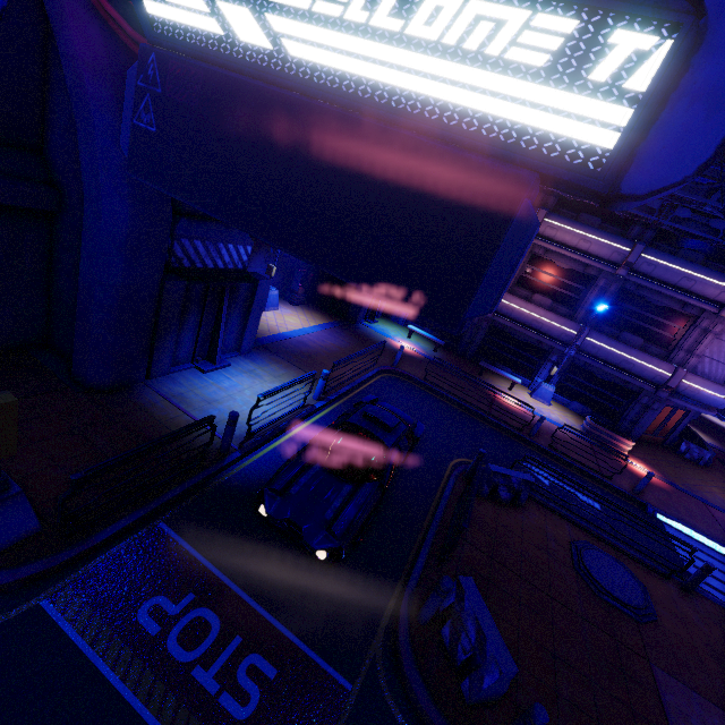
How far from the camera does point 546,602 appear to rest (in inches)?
312

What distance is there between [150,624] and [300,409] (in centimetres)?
645

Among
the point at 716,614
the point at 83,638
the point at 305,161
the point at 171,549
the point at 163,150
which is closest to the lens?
the point at 305,161

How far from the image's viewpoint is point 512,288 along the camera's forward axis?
71.4 feet

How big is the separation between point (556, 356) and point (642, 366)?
4033mm

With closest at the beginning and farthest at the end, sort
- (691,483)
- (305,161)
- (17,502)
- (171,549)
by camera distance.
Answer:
(305,161)
(17,502)
(171,549)
(691,483)

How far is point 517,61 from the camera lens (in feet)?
4.94

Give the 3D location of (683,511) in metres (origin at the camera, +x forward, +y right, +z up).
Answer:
(14.77, 13.09, -6.07)

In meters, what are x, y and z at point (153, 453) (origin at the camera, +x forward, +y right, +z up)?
(7.57, -4.36, -1.90)

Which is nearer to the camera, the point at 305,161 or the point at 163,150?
the point at 305,161

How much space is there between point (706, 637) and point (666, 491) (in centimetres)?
893

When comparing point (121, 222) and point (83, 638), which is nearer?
point (83, 638)

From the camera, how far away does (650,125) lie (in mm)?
1349

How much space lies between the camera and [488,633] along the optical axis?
18.8 ft

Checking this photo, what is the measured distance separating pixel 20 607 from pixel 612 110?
7.71 metres

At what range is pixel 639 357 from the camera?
19031 mm

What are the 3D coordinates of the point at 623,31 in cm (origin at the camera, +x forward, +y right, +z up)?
(136, 98, 124)

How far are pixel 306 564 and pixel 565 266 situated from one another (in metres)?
20.7

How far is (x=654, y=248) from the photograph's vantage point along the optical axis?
18031mm

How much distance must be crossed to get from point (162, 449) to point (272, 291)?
11.0m

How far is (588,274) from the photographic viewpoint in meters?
20.1

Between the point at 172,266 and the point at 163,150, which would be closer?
the point at 163,150

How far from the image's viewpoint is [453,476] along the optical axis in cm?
1091
